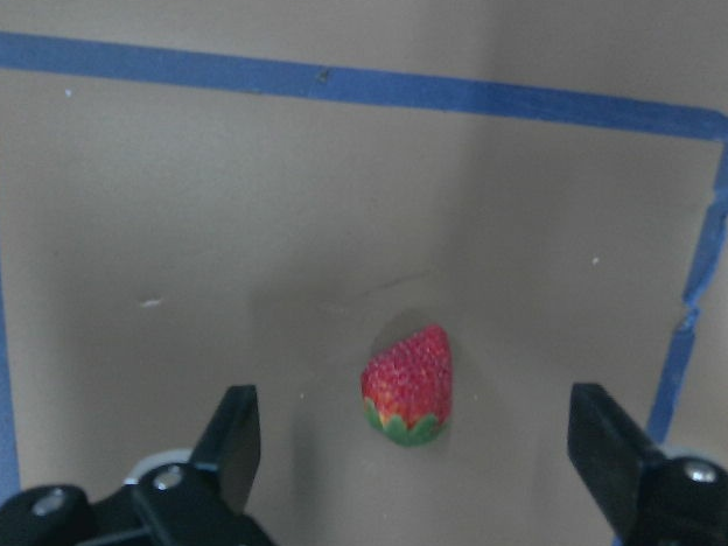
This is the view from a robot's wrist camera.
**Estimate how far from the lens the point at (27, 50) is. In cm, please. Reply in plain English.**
The distance between the lens and the point at (27, 50) is 15.3 cm.

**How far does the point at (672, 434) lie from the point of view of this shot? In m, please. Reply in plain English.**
Relative to the camera, the point at (672, 434) sits at a depth of 0.211 m.

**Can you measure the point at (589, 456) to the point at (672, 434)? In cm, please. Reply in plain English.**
The segment joining the point at (589, 456) and the point at (672, 434) has a length of 10.6 cm.

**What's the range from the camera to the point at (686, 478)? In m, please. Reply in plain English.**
The distance from the camera to the point at (686, 478) is 0.097 m.

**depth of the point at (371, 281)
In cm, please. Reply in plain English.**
In this image, the depth of the point at (371, 281) is roughly 18.2 cm.

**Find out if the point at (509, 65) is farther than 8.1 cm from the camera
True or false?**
True.

